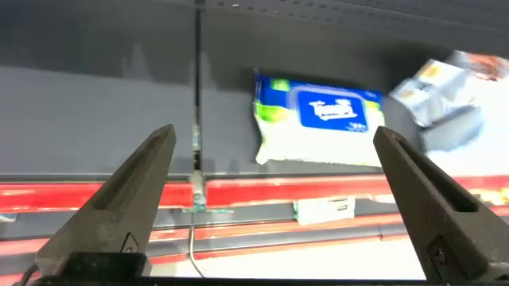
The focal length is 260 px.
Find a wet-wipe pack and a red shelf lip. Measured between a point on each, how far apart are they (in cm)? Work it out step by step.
Wet-wipe pack: at (319, 120), depth: about 32.7 cm
Red shelf lip: at (37, 197), depth: about 26.9 cm
Gap across the image: about 32.0 cm
Depth gap = 32.7 - 26.9 = 5.8 cm
Distance = sqrt(gap across the image^2 + depth gap^2) = sqrt(32.0^2 + 5.8^2) = 32.5 cm
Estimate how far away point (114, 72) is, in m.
0.337
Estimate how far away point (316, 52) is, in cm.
45.0
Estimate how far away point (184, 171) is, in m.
0.311
